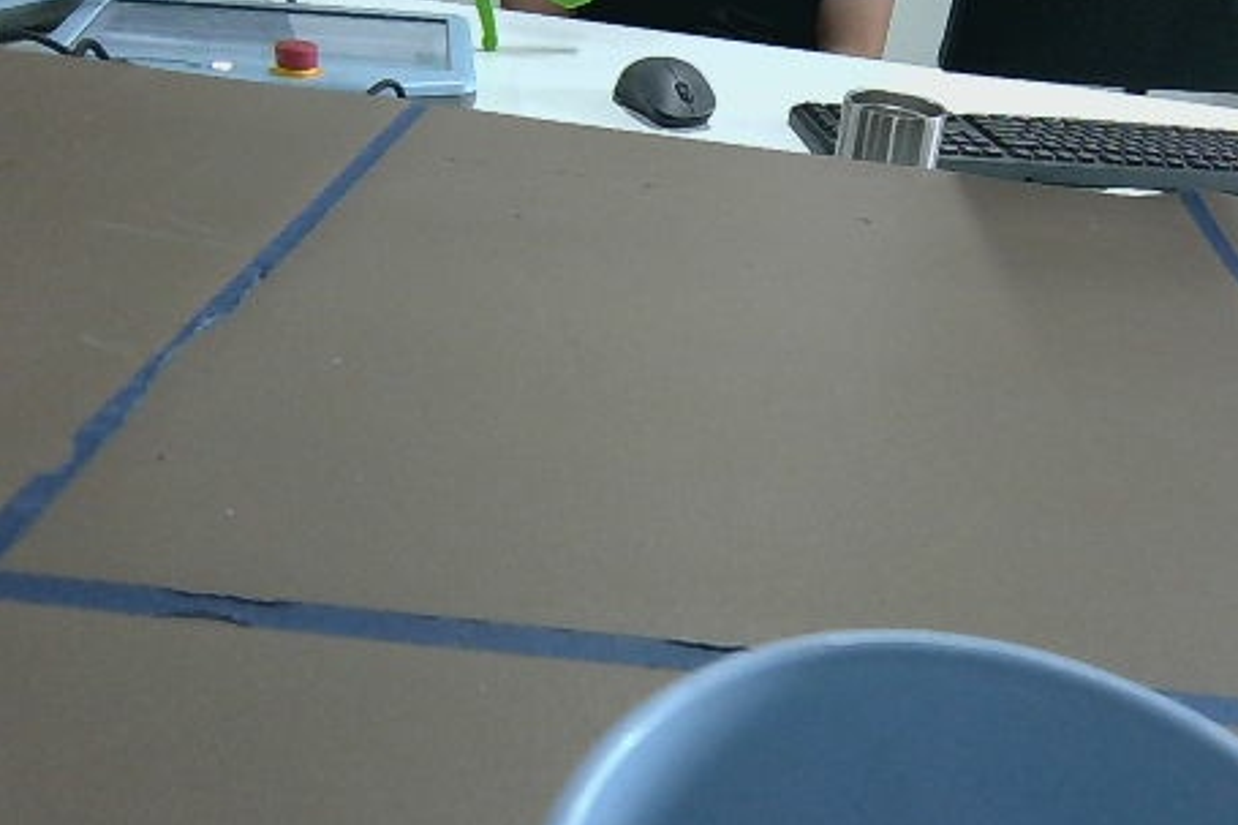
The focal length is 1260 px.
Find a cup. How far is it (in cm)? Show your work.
Position in the image: (885, 126)
Opposite edges: (839, 120), (939, 134)
Apparent span = √((939 - 839)² + (134 - 120)²) = 101 px
Physical span ≈ 5.6 cm
Depth = focal length · physical span / apparent span = 1260 · 5.6 / 101 = 69.9 cm
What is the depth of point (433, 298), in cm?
44.4
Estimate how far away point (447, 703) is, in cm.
26.8
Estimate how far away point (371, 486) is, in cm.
33.7
